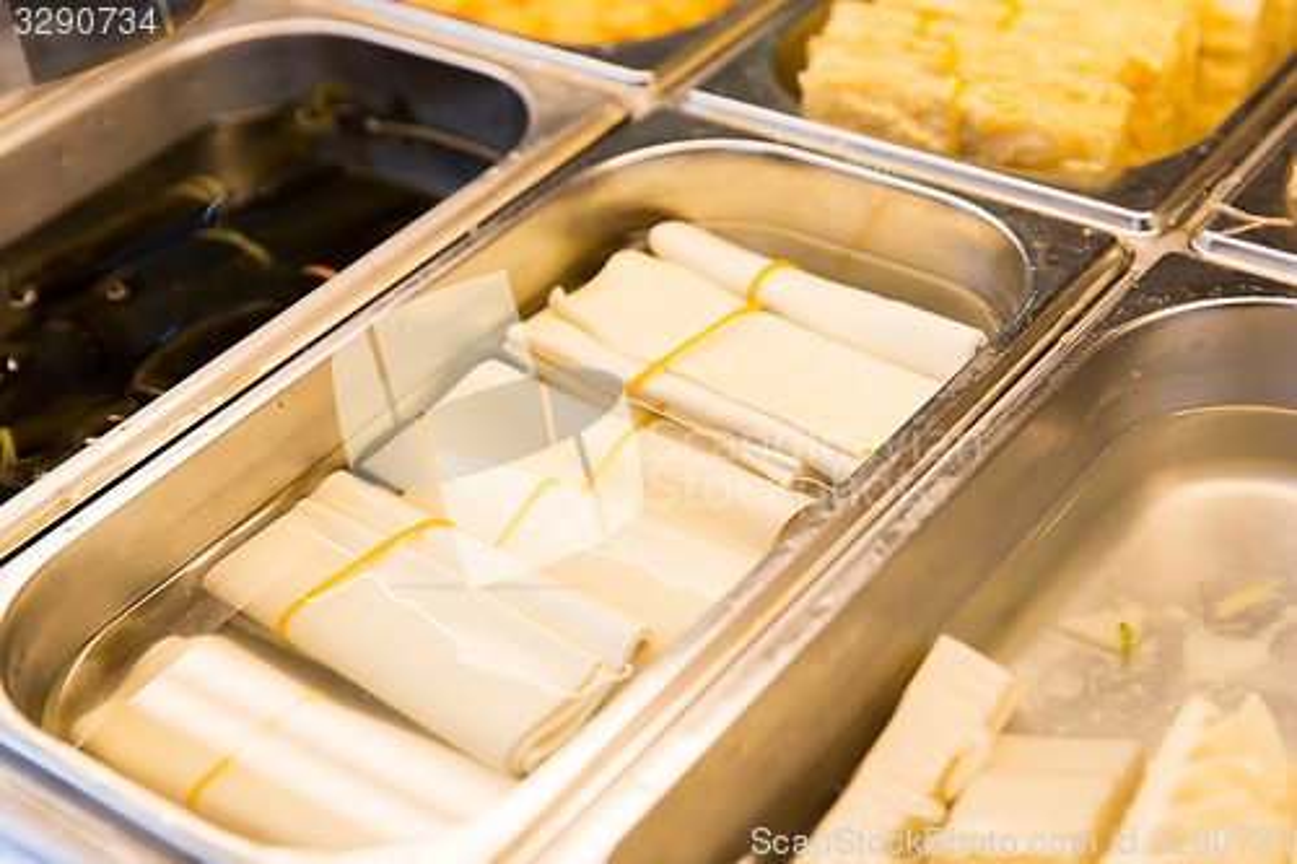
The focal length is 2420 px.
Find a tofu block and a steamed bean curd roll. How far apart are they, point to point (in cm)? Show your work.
Tofu block: at (1031, 818), depth ≈ 66.7 cm
Steamed bean curd roll: at (603, 512), depth ≈ 76.7 cm
Gap across the image ≈ 14.5 cm
Depth gap = 76.7 − 66.7 = 10.0 cm
Distance = √(gap across the image² + depth gap²) = √(14.5² + 10.0²) = 17.6 cm
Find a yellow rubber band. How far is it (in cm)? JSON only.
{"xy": [351, 572], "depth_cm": 74.2}
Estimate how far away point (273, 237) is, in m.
0.93
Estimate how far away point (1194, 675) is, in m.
0.75
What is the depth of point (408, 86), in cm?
99.3
